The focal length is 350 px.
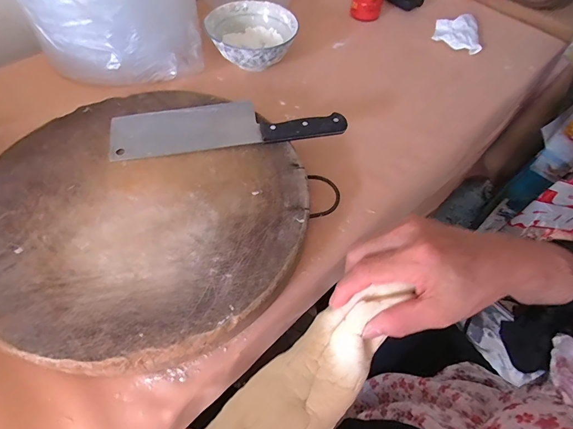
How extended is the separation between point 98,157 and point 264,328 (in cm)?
28.0

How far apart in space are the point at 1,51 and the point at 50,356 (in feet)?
1.871

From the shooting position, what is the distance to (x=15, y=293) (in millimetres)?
330

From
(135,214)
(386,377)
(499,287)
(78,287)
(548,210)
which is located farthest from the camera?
(548,210)

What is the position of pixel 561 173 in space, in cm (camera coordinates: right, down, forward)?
(61.1, -9.1, 73.1)

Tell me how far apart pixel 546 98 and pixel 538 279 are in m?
0.606

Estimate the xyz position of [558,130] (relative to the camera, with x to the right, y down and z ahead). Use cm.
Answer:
(57.6, -17.7, 69.5)

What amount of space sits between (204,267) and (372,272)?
0.188 m

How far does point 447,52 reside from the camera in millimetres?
658

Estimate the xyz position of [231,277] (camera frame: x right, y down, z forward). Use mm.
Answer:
(-53, 62, 344)

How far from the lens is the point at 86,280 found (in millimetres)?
340

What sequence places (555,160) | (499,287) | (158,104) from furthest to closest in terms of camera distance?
1. (555,160)
2. (158,104)
3. (499,287)

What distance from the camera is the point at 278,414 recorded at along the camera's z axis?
230mm

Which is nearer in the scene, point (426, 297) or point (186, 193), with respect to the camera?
point (426, 297)

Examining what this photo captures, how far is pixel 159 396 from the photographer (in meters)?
0.320

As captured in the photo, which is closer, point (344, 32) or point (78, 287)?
point (78, 287)

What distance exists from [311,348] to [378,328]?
5.4 centimetres

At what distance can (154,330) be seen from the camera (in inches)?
12.41

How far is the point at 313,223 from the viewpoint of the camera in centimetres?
41.3

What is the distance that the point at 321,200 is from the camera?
428 mm

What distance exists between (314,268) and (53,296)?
252 millimetres

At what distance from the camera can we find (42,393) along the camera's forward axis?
321mm

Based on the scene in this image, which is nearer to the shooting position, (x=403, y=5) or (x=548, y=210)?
(x=548, y=210)
